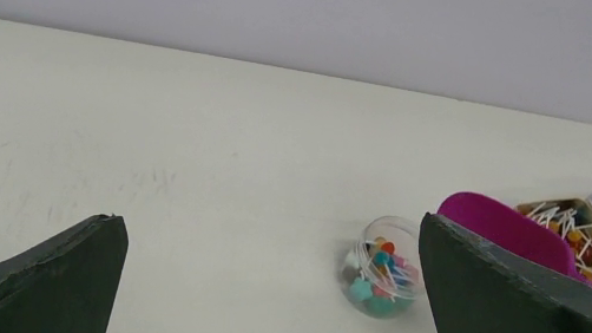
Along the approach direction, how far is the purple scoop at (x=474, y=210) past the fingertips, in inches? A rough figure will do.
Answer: Looks like 6 inches.
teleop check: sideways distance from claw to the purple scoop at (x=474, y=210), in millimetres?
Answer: For the purple scoop at (x=474, y=210): 167 millimetres to the right.
